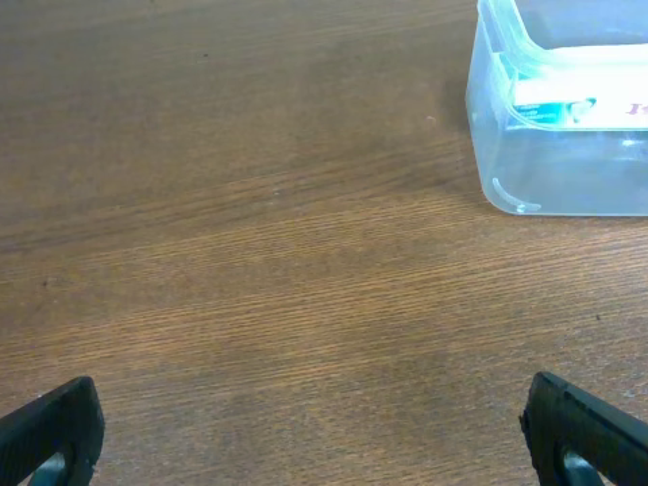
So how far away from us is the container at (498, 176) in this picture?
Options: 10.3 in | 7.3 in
10.3 in
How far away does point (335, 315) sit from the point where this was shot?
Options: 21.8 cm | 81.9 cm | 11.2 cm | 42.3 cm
21.8 cm
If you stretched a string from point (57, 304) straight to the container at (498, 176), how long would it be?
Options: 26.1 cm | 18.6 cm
26.1 cm
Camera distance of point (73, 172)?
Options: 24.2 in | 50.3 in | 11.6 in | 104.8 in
11.6 in
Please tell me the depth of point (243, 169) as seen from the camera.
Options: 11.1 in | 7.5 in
11.1 in
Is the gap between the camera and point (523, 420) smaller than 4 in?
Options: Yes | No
No
